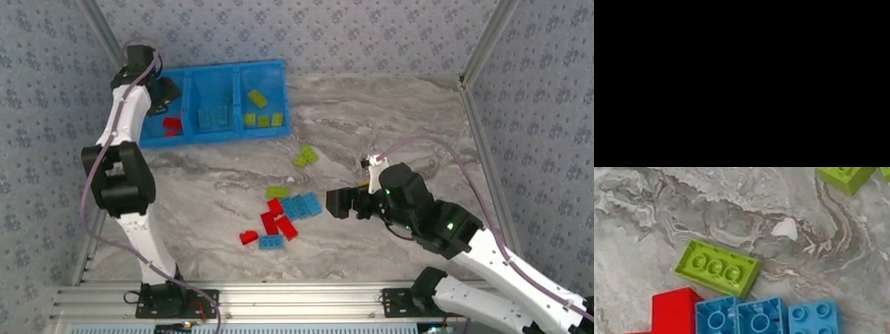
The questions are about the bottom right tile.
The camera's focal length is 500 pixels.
the green lego at <719, 265>_width - 3.2 centimetres
depth to the green lego at <719, 265> - 38.3 centimetres
